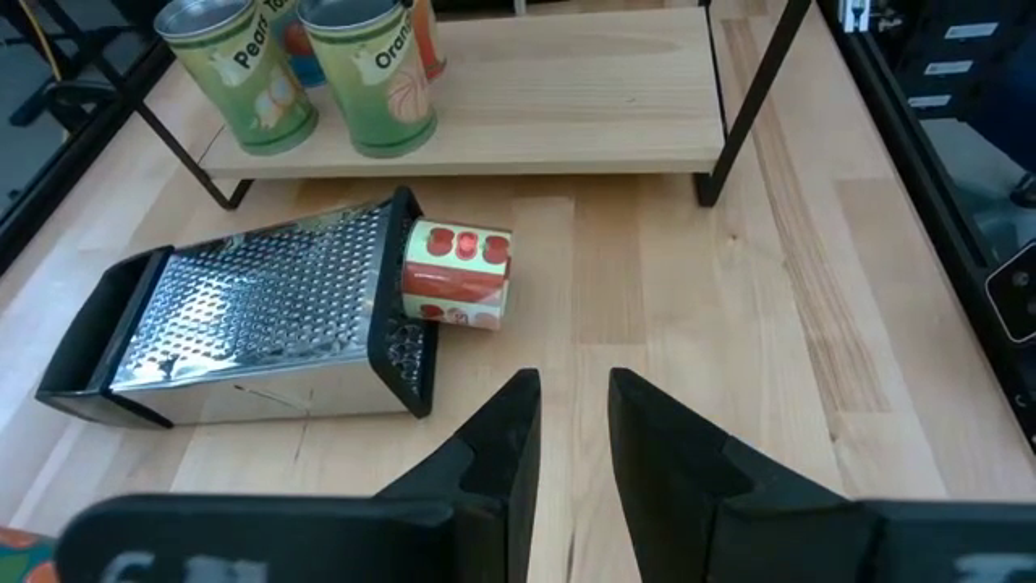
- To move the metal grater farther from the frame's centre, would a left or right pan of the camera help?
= right
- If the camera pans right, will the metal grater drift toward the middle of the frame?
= no
